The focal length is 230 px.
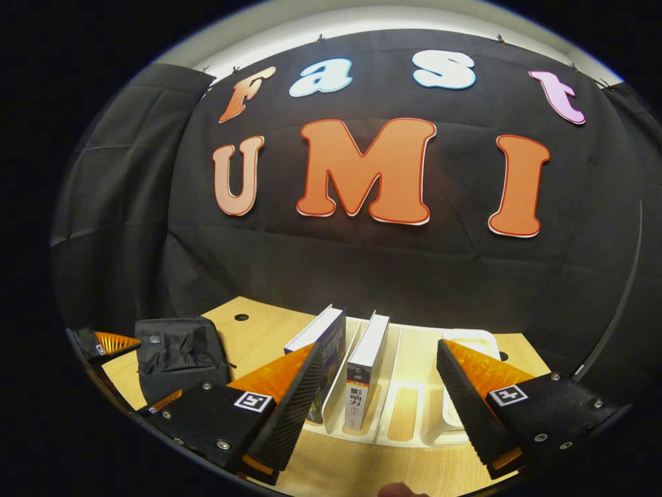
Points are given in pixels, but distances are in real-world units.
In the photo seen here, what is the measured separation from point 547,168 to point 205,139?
1204 millimetres

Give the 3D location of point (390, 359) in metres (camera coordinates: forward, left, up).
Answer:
(0.399, -0.114, -0.261)

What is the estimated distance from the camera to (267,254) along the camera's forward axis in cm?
75.9

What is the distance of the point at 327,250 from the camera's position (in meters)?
0.658

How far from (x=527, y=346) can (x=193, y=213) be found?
1423 millimetres

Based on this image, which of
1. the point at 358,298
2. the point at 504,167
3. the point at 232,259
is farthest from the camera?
the point at 232,259

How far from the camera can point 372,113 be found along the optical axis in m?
0.474

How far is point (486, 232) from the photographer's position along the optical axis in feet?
1.452

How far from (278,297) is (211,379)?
1.560 feet

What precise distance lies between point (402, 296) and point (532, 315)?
0.444 meters

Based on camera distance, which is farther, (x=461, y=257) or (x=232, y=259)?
(x=232, y=259)

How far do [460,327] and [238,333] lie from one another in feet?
2.344

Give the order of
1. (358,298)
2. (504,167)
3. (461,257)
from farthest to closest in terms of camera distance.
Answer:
(358,298) > (461,257) > (504,167)

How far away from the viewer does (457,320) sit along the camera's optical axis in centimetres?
57.2

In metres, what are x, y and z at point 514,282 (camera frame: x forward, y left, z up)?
(0.449, -0.492, -0.105)

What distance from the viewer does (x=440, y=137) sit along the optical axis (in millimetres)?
419

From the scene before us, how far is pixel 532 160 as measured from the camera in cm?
32.9

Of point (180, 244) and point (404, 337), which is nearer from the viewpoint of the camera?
point (404, 337)

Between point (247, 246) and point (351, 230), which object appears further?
point (247, 246)

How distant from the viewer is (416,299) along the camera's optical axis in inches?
23.49

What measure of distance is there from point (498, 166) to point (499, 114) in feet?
0.551

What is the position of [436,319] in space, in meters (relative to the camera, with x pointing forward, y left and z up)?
(0.596, -0.314, -0.247)

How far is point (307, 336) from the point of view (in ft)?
0.926
